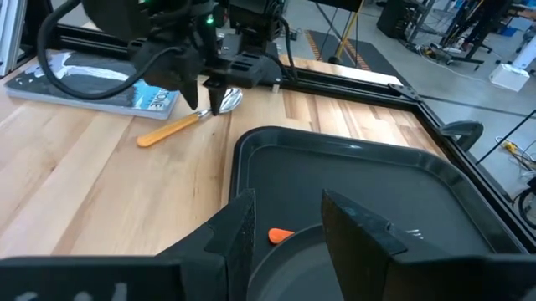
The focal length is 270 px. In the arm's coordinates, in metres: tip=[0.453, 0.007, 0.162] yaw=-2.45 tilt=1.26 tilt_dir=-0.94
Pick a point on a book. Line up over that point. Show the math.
Book: pixel (92, 79)
Going straight down, the gripper lands: below the image
Error right in the image ≈ -0.259 m
Error up in the image ≈ 0.324 m
Image right, in the arm's axes = (cos(yaw), sin(yaw)) = (cos(-2.45), sin(-2.45)) = (-0.770, -0.638)
Image up, in the arm's axes = (-sin(yaw), cos(yaw)) = (0.638, -0.770)
Move = error right × image right + error up × image up = -0.259 × (-0.770, -0.638) + 0.324 × (0.638, -0.770) = (0.406, -0.084) m
Target = tip + move = (0.453, 0.007) + (0.406, -0.084) = (0.859, -0.077) m
Length of the move = √(0.406² + (-0.084)²) = 0.415 m
Already lined up (within 0.02 m)? 0.415 ≥ 0.02, so no
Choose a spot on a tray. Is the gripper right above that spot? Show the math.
Tray: pixel (377, 181)
Going straight down, the gripper lands: below the image
Error right in the image ≈ 0.188 m
Error up in the image ≈ 0.209 m
Image right, in the arm's axes = (cos(yaw), sin(yaw)) = (cos(-2.45), sin(-2.45)) = (-0.770, -0.638)
Image up, in the arm's axes = (-sin(yaw), cos(yaw)) = (0.638, -0.770)
Move = error right × image right + error up × image up = 0.188 × (-0.770, -0.638) + 0.209 × (0.638, -0.770) = (-0.011, -0.281) m
Target = tip + move = (0.453, 0.007) + (-0.011, -0.281) = (0.442, -0.274) m
Length of the move = √((-0.011)² + (-0.281)²) = 0.281 m
Lined up (within 0.02 m)? 0.281 ≥ 0.02, so no
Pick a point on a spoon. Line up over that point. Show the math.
Spoon: pixel (191, 119)
Going straight down, the gripper lands: below the image
Error right in the image ≈ -0.093 m
Error up in the image ≈ 0.266 m
Image right, in the arm's axes = (cos(yaw), sin(yaw)) = (cos(-2.45), sin(-2.45)) = (-0.770, -0.638)
Image up, in the arm's axes = (-sin(yaw), cos(yaw)) = (0.638, -0.770)
Move = error right × image right + error up × image up = -0.093 × (-0.770, -0.638) + 0.266 × (0.638, -0.770) = (0.241, -0.145) m
Target = tip + move = (0.453, 0.007) + (0.241, -0.145) = (0.694, -0.138) m
Length of the move = √(0.241² + (-0.145)²) = 0.281 m
Already lined up (within 0.02 m)? 0.281 ≥ 0.02, so no
